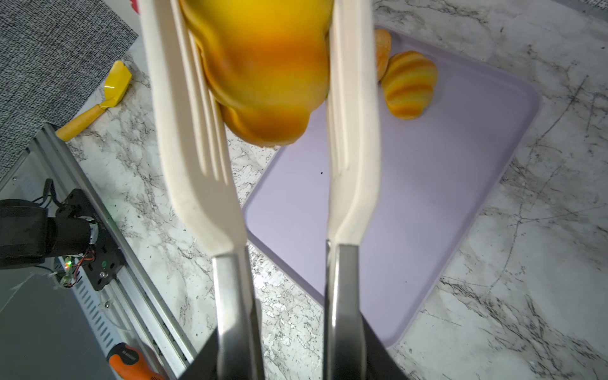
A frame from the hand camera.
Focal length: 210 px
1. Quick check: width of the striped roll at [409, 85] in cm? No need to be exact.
About 7 cm across.
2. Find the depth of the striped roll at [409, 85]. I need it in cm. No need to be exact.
Maybe 28 cm.
